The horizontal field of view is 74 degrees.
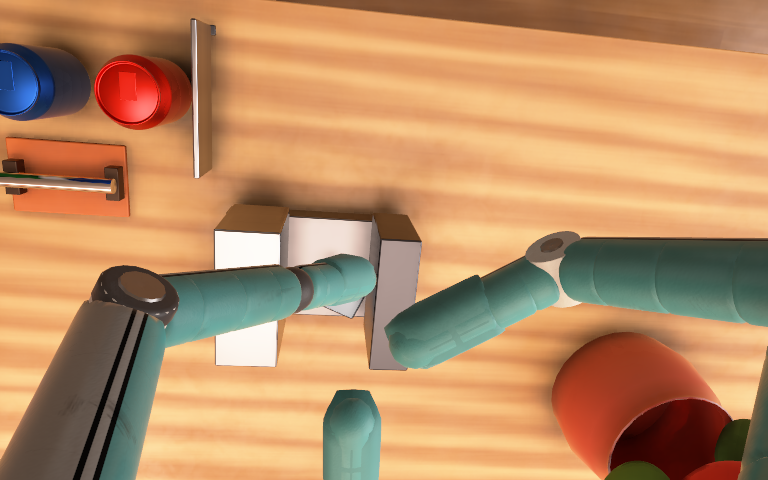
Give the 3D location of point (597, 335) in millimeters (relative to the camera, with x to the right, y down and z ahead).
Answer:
(285, 128, 681)

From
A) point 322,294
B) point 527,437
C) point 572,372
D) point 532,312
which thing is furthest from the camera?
point 527,437

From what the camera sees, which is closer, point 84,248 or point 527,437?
point 84,248

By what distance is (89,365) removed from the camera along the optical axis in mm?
72

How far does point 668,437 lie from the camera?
70.2cm

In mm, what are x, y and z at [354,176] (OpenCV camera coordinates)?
(-34, -73, 587)

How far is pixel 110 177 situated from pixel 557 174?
502 millimetres

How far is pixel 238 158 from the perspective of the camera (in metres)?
0.568

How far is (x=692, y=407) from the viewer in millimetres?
684

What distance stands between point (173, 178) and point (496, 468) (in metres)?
0.584

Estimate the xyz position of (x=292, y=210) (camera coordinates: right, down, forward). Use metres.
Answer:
(-0.105, -0.034, 0.586)

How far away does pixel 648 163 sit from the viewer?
2.019 feet

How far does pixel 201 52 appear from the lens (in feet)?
1.618

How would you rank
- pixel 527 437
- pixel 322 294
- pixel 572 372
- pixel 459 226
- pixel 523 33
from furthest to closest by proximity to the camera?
pixel 527 437 → pixel 572 372 → pixel 459 226 → pixel 523 33 → pixel 322 294

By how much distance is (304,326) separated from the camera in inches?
25.09

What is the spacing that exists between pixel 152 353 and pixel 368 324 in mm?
470

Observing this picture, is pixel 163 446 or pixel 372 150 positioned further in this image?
pixel 163 446

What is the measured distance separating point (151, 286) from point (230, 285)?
0.065ft

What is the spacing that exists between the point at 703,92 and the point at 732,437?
38.9cm

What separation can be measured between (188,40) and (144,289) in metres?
0.512

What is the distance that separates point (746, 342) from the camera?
0.708m

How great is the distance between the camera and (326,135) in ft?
1.870

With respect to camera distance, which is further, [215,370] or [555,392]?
[555,392]
